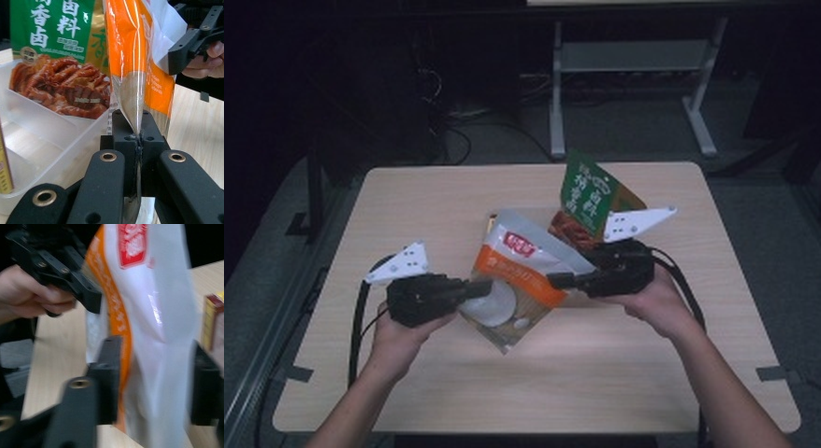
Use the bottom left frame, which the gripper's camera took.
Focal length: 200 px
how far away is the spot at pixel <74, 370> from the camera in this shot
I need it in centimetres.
35.2 centimetres
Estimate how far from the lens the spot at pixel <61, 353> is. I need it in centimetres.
39.3 centimetres
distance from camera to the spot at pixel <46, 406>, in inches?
12.1 inches
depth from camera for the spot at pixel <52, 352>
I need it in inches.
15.8 inches
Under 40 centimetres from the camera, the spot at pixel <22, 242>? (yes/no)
yes
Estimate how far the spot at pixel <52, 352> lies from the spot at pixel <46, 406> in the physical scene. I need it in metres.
0.122 metres
